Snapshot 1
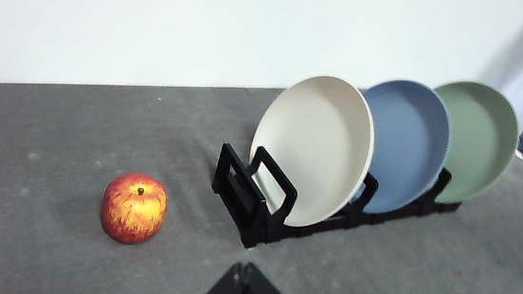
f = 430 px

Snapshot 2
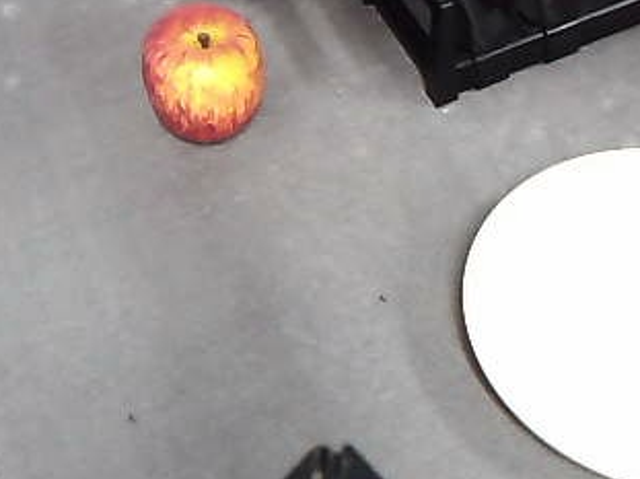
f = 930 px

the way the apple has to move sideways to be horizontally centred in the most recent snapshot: right.
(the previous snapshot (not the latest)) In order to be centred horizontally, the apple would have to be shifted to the right.
